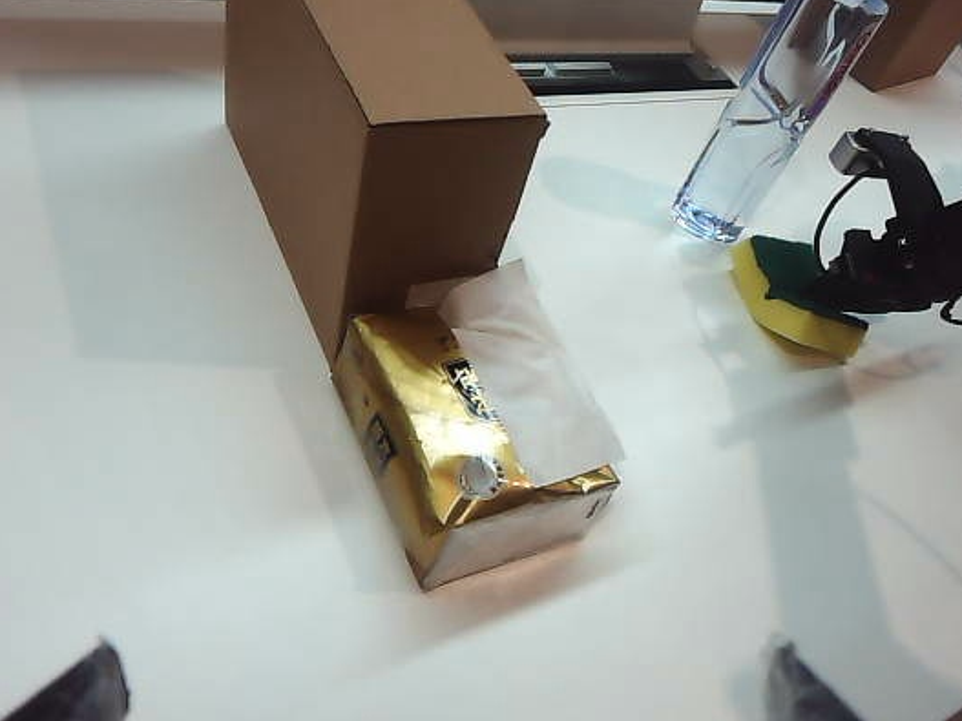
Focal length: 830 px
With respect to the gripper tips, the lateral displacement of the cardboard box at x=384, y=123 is 5.3 cm to the left.
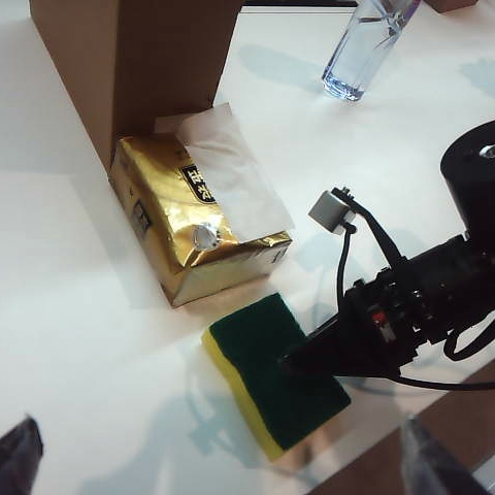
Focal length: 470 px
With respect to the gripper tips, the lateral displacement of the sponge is 2.0 cm to the right.
